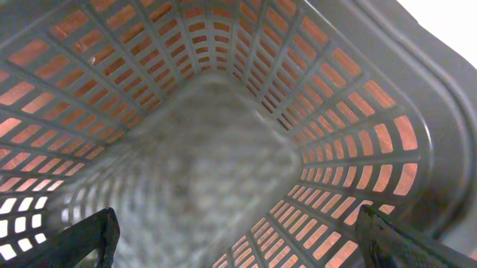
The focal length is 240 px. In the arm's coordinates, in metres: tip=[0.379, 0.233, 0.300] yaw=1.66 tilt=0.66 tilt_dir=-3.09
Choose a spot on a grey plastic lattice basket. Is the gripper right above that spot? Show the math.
Grey plastic lattice basket: at (282, 81)
Going straight down, the gripper lands at: (233, 193)
Error right in the image: about 0.055 m
Error up in the image: about 0.134 m
Image right, in the arm's axes = (cos(yaw), sin(yaw)) = (cos(1.66), sin(1.66)) = (-0.089, 0.996)
Image up, in the arm's axes = (-sin(yaw), cos(yaw)) = (-0.996, -0.089)
Move = error right * image right + error up * image up = 0.055 * (-0.089, 0.996) + 0.134 * (-0.996, -0.089) = (-0.138, 0.043) m
Goal = tip + move = (0.379, 0.233) + (-0.138, 0.043) = (0.241, 0.276) m
Distance to move = sqrt((-0.138)^2 + 0.043^2) = 0.145 m
Lined up (within 0.02 m)? 0.145 >= 0.02, so no
